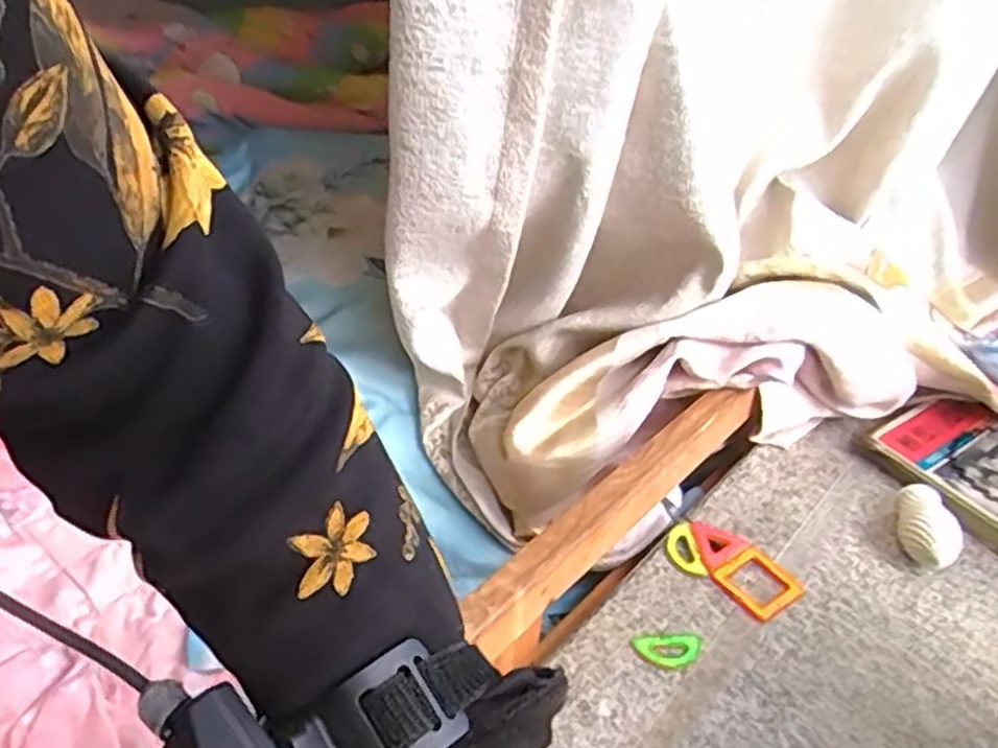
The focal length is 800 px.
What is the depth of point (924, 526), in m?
0.682
